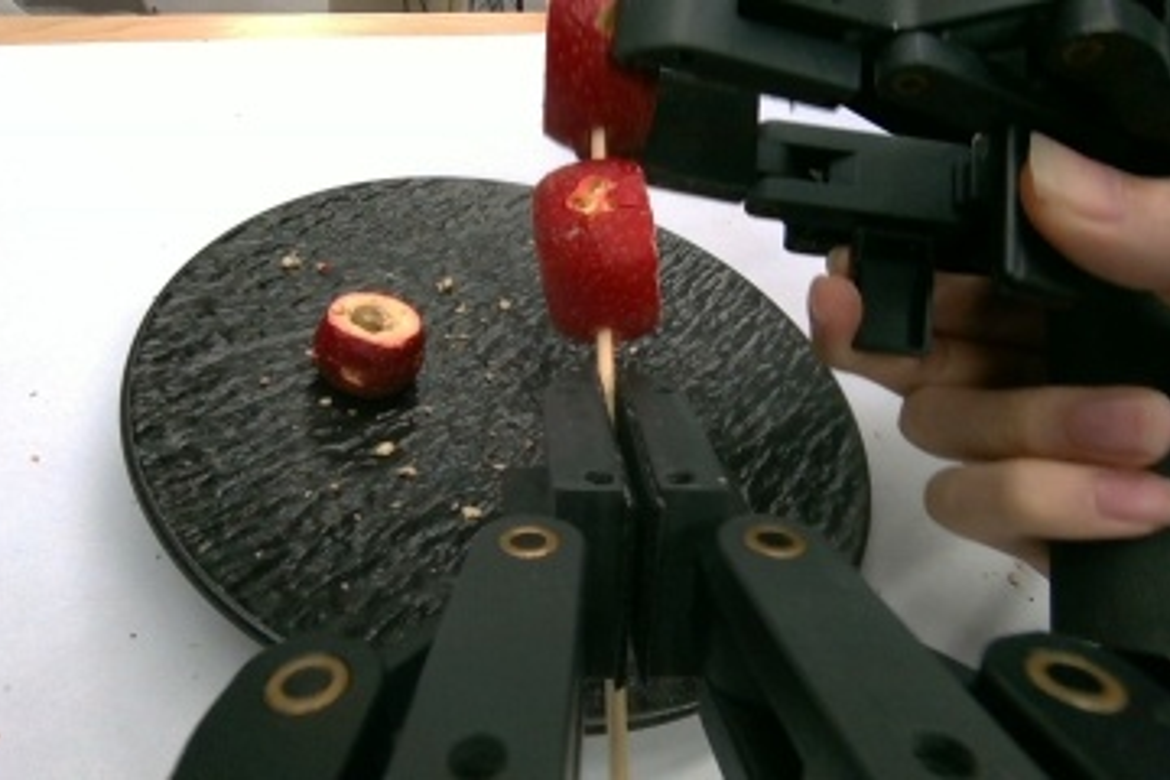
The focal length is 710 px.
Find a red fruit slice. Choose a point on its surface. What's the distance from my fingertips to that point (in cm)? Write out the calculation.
Where the fingertips would meet: pixel (594, 437), depth ≈ 11.4 cm
Red fruit slice: pixel (596, 92), depth ≈ 12.0 cm
Ahead = object depth − fingertip depth = 12.0 − 11.4 = 0.6 cm
Right of the fingertips ≈ 0.1 cm
Down from the fingertips ≈ -5.8 cm
Straight-line distance = √(ahead² + right² + down²) = √(0.6² + 0.1² + (-5.8)²) = 5.8 cm
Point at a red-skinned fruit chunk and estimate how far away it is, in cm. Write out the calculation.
Location: (593, 209)
Edges: (588, 164), (604, 326)
Apparent span = √((604 − 588)² + (326 − 164)²) = 163 px
Real span ≈ 2.4 cm
Distance from the camera = focal length × real span / apparent span = 710 × 2.4 / 163 = 10.5 cm
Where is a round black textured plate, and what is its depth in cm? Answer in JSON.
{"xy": [316, 528], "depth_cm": 16.3}
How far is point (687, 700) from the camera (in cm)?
13.7
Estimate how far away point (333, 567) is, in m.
0.156
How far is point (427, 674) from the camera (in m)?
0.054
